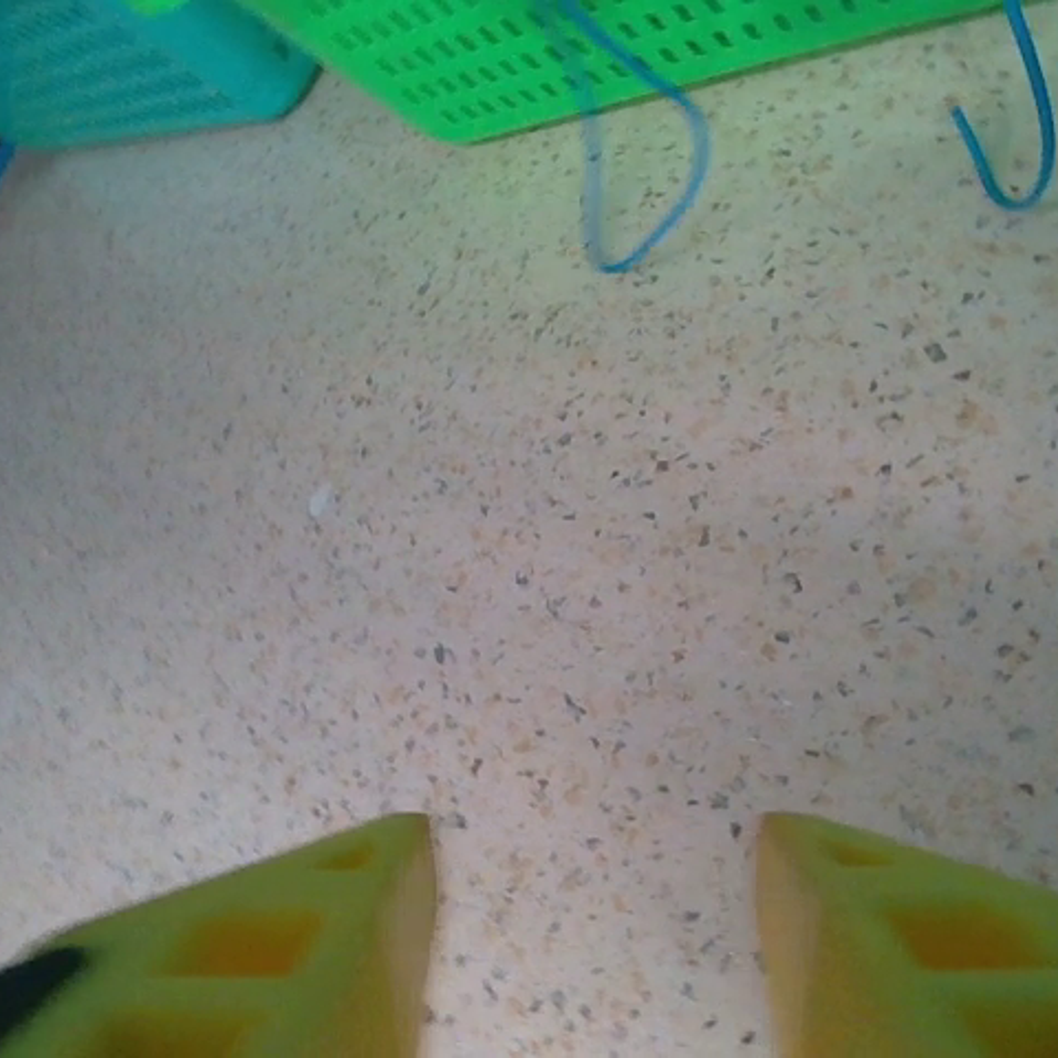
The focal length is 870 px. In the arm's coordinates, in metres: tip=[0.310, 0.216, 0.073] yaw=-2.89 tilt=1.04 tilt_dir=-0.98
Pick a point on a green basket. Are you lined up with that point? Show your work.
Green basket: pixel (470, 67)
Where the gripper would land if it went straight down: (787, 902)
Offset right in the picture ≈ -0.045 m
Offset up in the picture ≈ 0.197 m
Picture right, in the arm's axes = (cos(yaw), sin(yaw)) = (cos(-2.89), sin(-2.89)) = (-0.969, -0.249)
Picture up, in the arm's axes = (-sin(yaw), cos(yaw)) = (0.249, -0.969)
Move = offset right * picture right + offset up * picture up = -0.045 * (-0.969, -0.249) + 0.197 * (0.249, -0.969) = (0.093, -0.180) m
Target = tip + move = (0.310, 0.216) + (0.093, -0.180) = (0.403, 0.036) m
Length of the move = sqrt(0.093^2 + (-0.180)^2) = 0.203 m
Lined up (within 0.02 m)? 0.203 >= 0.02, so no
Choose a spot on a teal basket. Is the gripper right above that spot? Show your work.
Teal basket: pixel (29, 71)
Where the gripper would land if it went straight down: (787, 902)
Offset right in the picture ≈ -0.269 m
Offset up in the picture ≈ 0.336 m
Picture right, in the arm's axes = (cos(yaw), sin(yaw)) = (cos(-2.89), sin(-2.89)) = (-0.969, -0.249)
Picture up, in the arm's axes = (-sin(yaw), cos(yaw)) = (0.249, -0.969)
Move = offset right * picture right + offset up * picture up = -0.269 * (-0.969, -0.249) + 0.336 * (0.249, -0.969) = (0.344, -0.259) m
Target = tip + move = (0.310, 0.216) + (0.344, -0.259) = (0.654, -0.043) m
Length of the move = sqrt(0.344^2 + (-0.259)^2) = 0.431 m
Lined up (within 0.02 m)? 0.431 >= 0.02, so no
